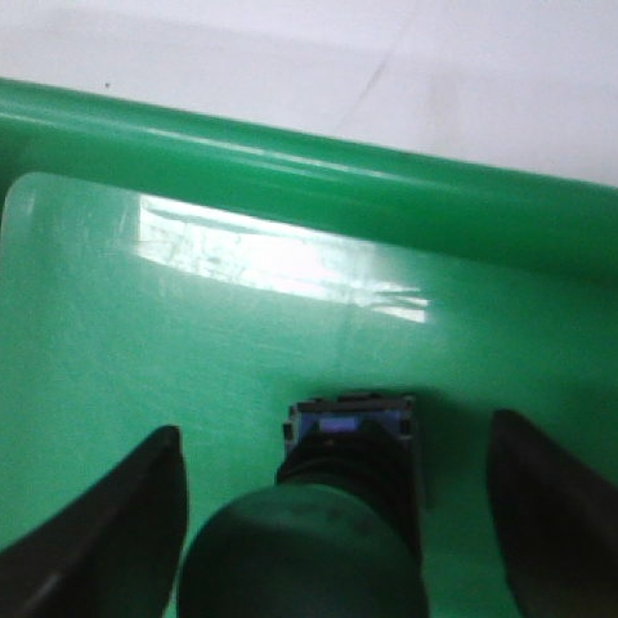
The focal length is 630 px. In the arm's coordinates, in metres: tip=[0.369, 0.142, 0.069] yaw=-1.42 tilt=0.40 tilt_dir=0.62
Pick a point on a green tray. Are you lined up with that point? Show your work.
Green tray: at (197, 273)
Spot straight below the gripper: (345, 468)
Gap right in the image ≈ -0.050 m
Gap up in the image ≈ 0.039 m
Image right, in the arm's axes = (cos(yaw), sin(yaw)) = (cos(-1.42), sin(-1.42)) = (0.150, -0.989)
Image up, in the arm's axes = (-sin(yaw), cos(yaw)) = (0.989, 0.150)
Move = gap right · image right + gap up · image up = -0.050 · (0.150, -0.989) + 0.039 · (0.989, 0.150) = (0.031, 0.055) m
New position = tip + move = (0.369, 0.142) + (0.031, 0.055) = (0.400, 0.197) m
Length of the move = √(0.031² + 0.055²) = 0.063 m
Lined up (within 0.02 m)? 0.063 ≥ 0.02, so no
